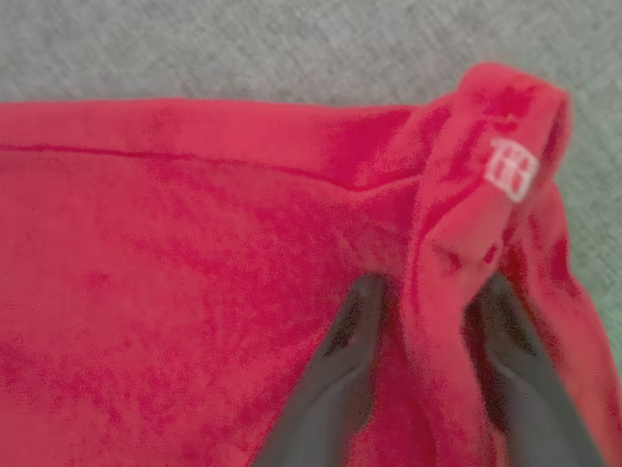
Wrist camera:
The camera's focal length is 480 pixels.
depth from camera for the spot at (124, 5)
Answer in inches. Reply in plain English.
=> About 4.4 in.
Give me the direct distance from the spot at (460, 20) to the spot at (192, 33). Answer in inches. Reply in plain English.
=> Estimated: 2.2 in.
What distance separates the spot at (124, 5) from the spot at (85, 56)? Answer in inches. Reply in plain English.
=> My estimate is 0.6 in.
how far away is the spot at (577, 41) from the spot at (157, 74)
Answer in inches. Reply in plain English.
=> ~3.5 in
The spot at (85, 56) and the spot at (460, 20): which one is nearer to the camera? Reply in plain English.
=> the spot at (460, 20)
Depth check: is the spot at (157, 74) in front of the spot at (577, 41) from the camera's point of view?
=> nope
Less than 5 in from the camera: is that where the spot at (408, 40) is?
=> yep
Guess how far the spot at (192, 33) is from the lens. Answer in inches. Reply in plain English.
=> About 4.2 in.
